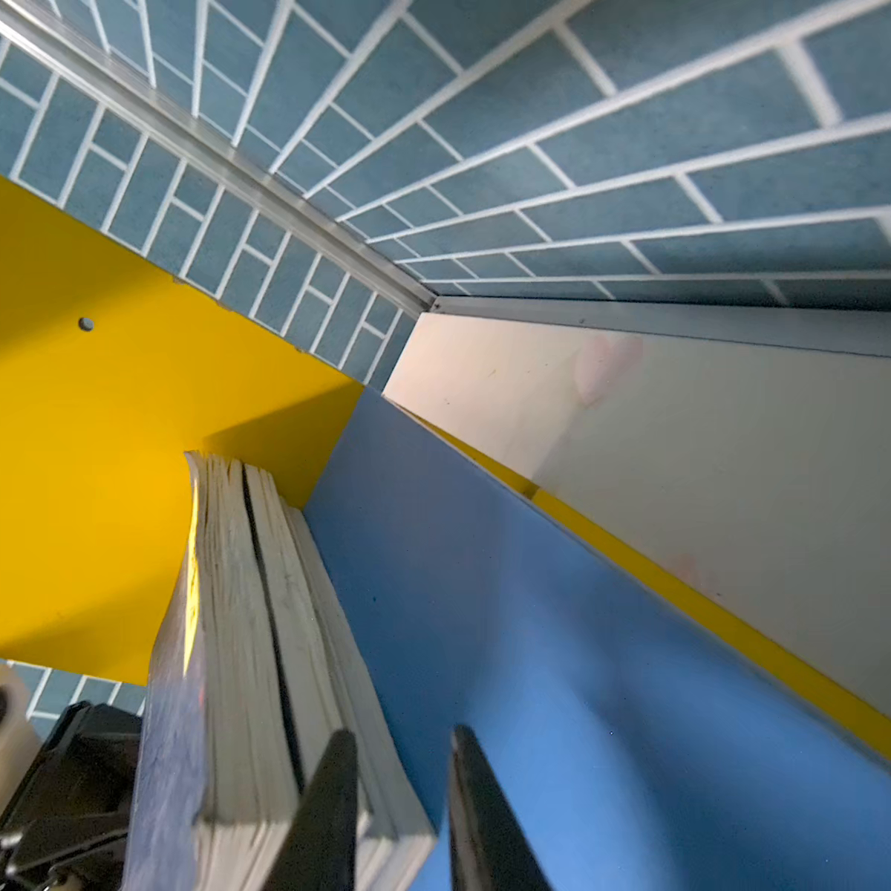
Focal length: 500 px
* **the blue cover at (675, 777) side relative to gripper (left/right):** right
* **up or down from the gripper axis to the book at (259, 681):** down
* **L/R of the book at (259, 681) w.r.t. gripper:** left
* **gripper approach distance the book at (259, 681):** 4 centimetres
